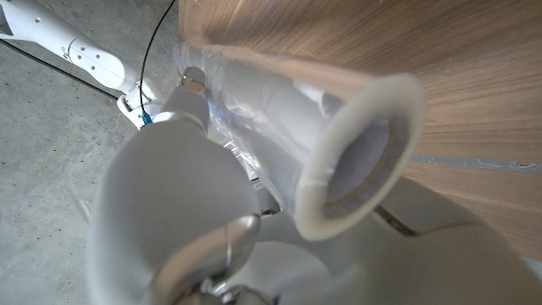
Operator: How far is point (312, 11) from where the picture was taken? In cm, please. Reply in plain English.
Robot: The distance between the lens and point (312, 11) is 23.7 centimetres.
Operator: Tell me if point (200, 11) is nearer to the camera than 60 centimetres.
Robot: Yes.
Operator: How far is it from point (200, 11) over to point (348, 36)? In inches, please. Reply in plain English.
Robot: distance from point (200, 11) to point (348, 36) is roughly 11.8 inches
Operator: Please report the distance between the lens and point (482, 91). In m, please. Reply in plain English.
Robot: The z-distance from the camera to point (482, 91) is 0.194 metres.
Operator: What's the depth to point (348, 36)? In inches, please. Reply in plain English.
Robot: Point (348, 36) is at a depth of 9.2 inches.
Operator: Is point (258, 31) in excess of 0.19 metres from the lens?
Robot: Yes.
